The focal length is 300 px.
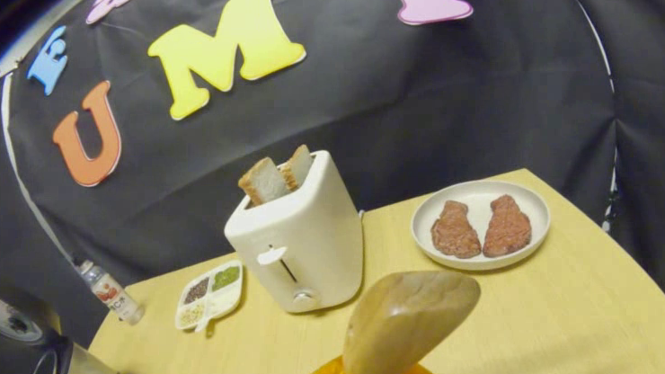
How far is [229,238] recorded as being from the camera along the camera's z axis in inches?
12.71

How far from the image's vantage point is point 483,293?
0.887 feet

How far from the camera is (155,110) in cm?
62.9

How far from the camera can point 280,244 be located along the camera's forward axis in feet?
1.000

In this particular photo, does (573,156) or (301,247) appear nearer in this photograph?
(301,247)

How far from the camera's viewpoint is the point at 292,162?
15.26 inches

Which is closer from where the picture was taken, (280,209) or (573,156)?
(280,209)

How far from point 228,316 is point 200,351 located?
3.30 inches

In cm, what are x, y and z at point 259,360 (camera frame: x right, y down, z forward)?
(-10.3, 24.4, 30.0)

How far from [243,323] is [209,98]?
0.555 meters

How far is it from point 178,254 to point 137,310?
266 mm

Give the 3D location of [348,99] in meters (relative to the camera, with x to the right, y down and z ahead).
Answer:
(0.029, -0.216, 0.597)

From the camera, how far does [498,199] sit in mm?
401

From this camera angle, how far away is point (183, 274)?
2.084ft

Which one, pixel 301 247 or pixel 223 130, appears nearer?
pixel 301 247

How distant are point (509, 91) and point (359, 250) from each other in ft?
1.767

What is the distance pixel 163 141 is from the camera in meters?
0.656

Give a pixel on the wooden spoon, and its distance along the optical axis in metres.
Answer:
[406,323], 0.068 metres
